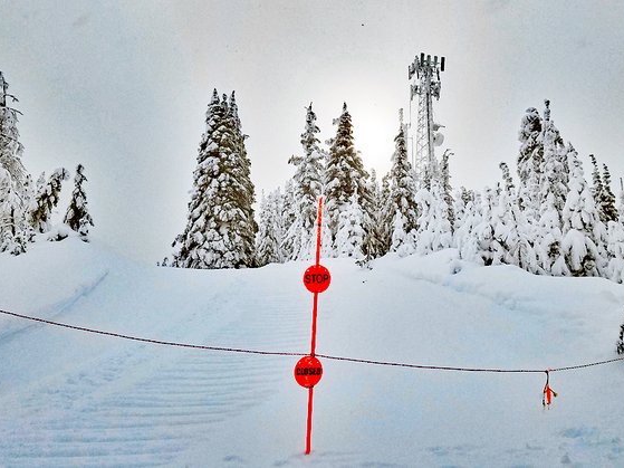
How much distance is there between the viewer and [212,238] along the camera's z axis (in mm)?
26949

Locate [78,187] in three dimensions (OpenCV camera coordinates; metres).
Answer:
(-11.81, -2.40, 21.08)

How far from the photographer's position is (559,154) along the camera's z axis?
19484 millimetres

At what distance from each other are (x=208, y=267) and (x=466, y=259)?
17.8 m

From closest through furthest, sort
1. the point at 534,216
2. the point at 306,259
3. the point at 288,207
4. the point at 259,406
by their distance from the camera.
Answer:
the point at 259,406 < the point at 534,216 < the point at 306,259 < the point at 288,207

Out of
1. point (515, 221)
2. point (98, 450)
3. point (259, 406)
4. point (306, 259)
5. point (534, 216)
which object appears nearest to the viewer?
point (98, 450)

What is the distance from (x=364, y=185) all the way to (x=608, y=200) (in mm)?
20145

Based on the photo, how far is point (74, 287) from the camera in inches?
464

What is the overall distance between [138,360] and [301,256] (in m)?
24.4

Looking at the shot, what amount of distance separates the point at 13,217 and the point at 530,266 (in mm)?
17830

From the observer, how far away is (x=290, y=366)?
298 inches

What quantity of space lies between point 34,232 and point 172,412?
1533cm

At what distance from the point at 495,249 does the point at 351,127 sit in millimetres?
22427

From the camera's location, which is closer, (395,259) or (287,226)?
(395,259)

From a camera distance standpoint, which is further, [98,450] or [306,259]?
[306,259]

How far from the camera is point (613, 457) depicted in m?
3.77

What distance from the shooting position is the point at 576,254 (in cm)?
1193

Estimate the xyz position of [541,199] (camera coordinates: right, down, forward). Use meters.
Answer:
(12.13, -1.83, 19.47)

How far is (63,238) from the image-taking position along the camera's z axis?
56.4 ft

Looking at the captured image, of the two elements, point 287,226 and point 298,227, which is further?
point 287,226

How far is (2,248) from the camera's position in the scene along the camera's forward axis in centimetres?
1386

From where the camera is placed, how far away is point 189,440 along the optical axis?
15.7 feet

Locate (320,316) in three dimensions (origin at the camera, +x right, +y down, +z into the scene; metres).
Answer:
(0.30, 2.42, 11.44)
